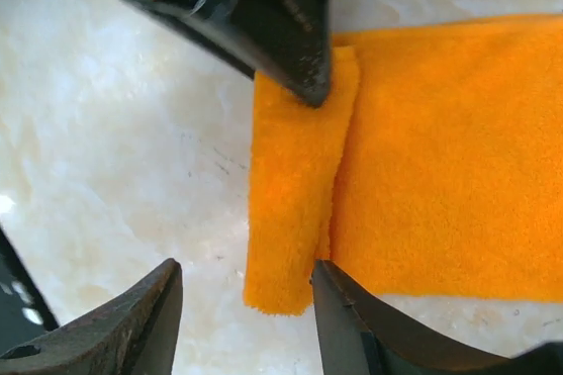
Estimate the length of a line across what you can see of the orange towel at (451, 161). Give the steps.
Physical size: about 12.6 cm
Endpoints: (447, 24), (455, 294)
Size in the image = sqrt((455 - 447)^2 + (294 - 24)^2) = 270 px
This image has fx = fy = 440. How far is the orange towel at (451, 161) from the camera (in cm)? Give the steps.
Depth = focal length * physical size / size in the image = 440 * 12.6 / 270 = 20.5 cm
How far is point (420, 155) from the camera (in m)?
0.205
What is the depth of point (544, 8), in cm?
20.2
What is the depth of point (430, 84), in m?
0.202
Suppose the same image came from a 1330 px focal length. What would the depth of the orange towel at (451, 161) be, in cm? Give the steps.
Depth = focal length * physical size / size in the image = 1330 * 12.6 / 270 = 62.1 cm
